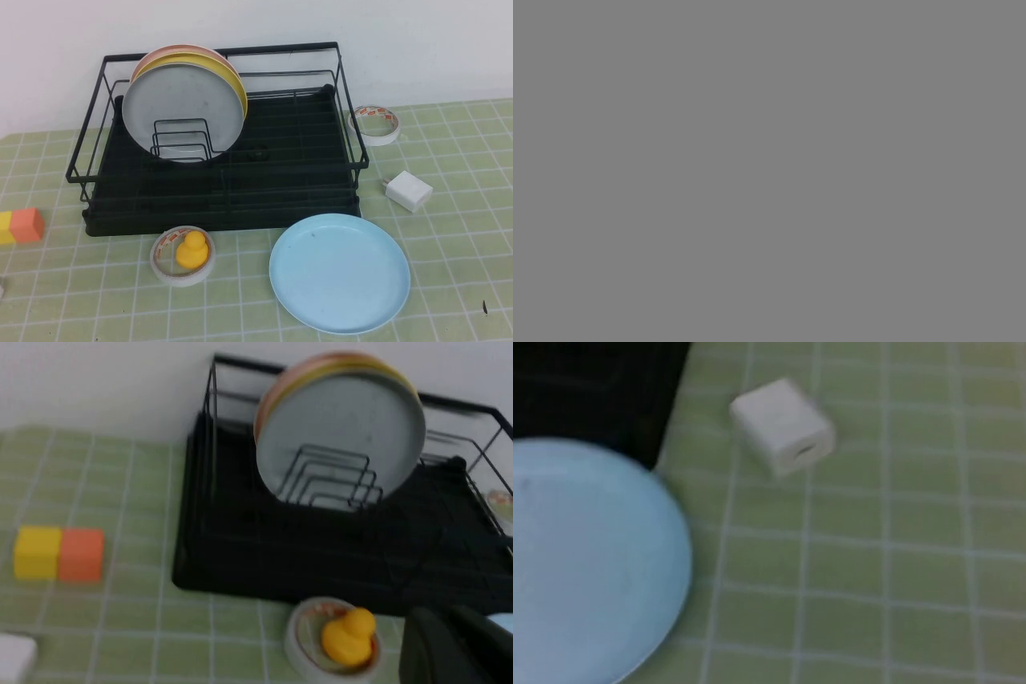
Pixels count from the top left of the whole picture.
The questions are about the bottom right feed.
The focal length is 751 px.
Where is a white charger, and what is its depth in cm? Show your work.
Position in the image: (781, 424)
Edges: (757, 388), (812, 464)
Size in pixels = √((812 - 757)² + (464 - 388)²) = 94 px
True size ≈ 6.2 cm
Distance from the camera = focal length · true size / size in pixels = 751 · 6.2 / 94 = 49.5 cm
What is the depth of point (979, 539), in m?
0.463
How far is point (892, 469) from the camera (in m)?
0.498
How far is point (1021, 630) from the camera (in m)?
0.425
